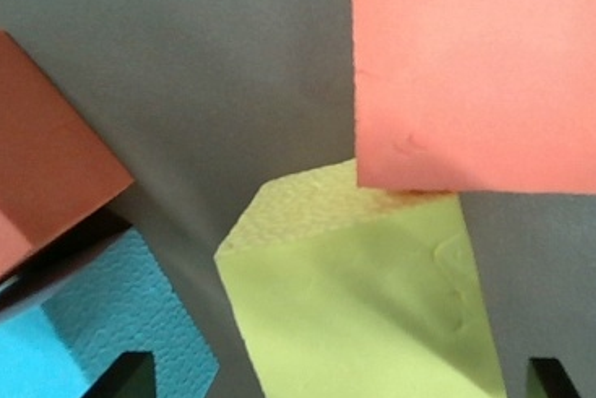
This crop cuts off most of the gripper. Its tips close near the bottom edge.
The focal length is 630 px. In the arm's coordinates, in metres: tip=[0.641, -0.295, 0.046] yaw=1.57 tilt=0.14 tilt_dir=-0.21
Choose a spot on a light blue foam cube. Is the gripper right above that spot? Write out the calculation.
Light blue foam cube: at (52, 364)
Going straight down, the gripper lands at: (342, 389)
Offset right in the image ≈ -0.072 m
Offset up in the image ≈ 0.011 m
Image right, in the arm's axes = (cos(yaw), sin(yaw)) = (cos(1.57), sin(1.57)) = (0.001, 1.000)
Image up, in the arm's axes = (-sin(yaw), cos(yaw)) = (-1.000, 0.001)
Move = offset right * image right + offset up * image up = -0.072 * (0.001, 1.000) + 0.011 * (-1.000, 0.001) = (-0.011, -0.072) m
New position = tip + move = (0.641, -0.295) + (-0.011, -0.072) = (0.630, -0.367) m
Distance to move = sqrt((-0.011)^2 + (-0.072)^2) = 0.073 m
Lined up (within 0.02 m)? 0.073 >= 0.02, so no
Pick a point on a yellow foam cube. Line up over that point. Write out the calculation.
Yellow foam cube: at (369, 324)
Going straight down, the gripper lands at: (342, 389)
Offset right in the image ≈ 0.008 m
Offset up in the image ≈ 0.023 m
Image right, in the arm's axes = (cos(yaw), sin(yaw)) = (cos(1.57), sin(1.57)) = (0.001, 1.000)
Image up, in the arm's axes = (-sin(yaw), cos(yaw)) = (-1.000, 0.001)
Move = offset right * image right + offset up * image up = 0.008 * (0.001, 1.000) + 0.023 * (-1.000, 0.001) = (-0.023, 0.008) m
New position = tip + move = (0.641, -0.295) + (-0.023, 0.008) = (0.618, -0.287) m
Distance to move = sqrt((-0.023)^2 + 0.008^2) = 0.024 m
Lined up to begin with (within 0.02 m)? 0.024 >= 0.02, so no
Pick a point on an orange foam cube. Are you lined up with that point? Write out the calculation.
Orange foam cube: at (499, 56)
Going straight down, the gripper lands at: (342, 389)
Offset right in the image ≈ 0.038 m
Offset up in the image ≈ 0.086 m
Image right, in the arm's axes = (cos(yaw), sin(yaw)) = (cos(1.57), sin(1.57)) = (0.001, 1.000)
Image up, in the arm's axes = (-sin(yaw), cos(yaw)) = (-1.000, 0.001)
Move = offset right * image right + offset up * image up = 0.038 * (0.001, 1.000) + 0.086 * (-1.000, 0.001) = (-0.086, 0.038) m
New position = tip + move = (0.641, -0.295) + (-0.086, 0.038) = (0.555, -0.257) m
Distance to move = sqrt((-0.086)^2 + 0.038^2) = 0.094 m
Lined up (within 0.02 m)? 0.094 >= 0.02, so no
